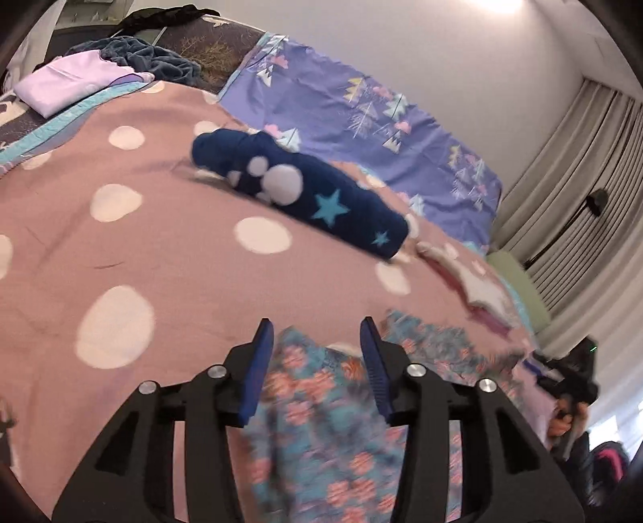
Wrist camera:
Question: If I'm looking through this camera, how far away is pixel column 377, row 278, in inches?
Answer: 12.9 inches

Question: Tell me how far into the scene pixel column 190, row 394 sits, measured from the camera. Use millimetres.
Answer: 59 millimetres

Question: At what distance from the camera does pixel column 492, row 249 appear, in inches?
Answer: 50.1 inches

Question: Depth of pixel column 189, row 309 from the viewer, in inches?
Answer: 6.8 inches

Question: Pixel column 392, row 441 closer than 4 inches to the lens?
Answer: no

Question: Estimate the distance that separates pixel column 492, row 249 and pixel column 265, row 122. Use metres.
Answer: 1.439 metres

